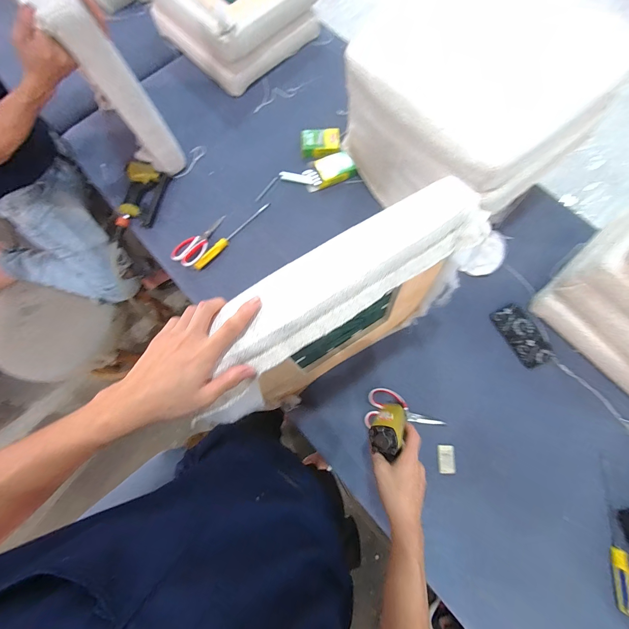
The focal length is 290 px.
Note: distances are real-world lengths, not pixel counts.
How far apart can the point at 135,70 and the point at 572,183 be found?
1.60 metres

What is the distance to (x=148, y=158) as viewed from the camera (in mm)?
870

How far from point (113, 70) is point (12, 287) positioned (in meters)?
0.87

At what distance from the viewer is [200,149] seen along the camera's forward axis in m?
0.96

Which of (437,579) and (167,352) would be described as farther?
(437,579)

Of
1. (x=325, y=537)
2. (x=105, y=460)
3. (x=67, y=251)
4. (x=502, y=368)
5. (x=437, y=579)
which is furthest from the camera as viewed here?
(x=105, y=460)

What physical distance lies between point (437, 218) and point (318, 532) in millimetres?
452

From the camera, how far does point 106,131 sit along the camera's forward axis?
103.7cm

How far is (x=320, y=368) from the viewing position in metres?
0.69

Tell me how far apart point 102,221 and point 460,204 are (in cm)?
134.2

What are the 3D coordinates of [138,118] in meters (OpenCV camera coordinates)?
(-0.468, -0.520, 0.769)

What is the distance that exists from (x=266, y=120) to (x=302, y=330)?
93.5 centimetres

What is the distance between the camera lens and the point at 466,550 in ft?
2.25

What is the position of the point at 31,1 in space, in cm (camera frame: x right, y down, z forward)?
(-51.5, -57.0, 52.7)

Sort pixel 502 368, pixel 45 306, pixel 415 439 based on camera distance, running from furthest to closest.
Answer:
1. pixel 45 306
2. pixel 502 368
3. pixel 415 439

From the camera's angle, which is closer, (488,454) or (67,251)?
(488,454)

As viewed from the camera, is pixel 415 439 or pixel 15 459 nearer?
pixel 15 459

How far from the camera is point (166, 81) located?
104.8cm

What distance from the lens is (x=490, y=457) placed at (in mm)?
722

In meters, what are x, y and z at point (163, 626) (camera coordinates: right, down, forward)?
(-0.089, 0.184, 0.171)

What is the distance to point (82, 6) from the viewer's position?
557 millimetres

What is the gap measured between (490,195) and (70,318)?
136.7 cm

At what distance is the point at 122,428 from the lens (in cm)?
28.7
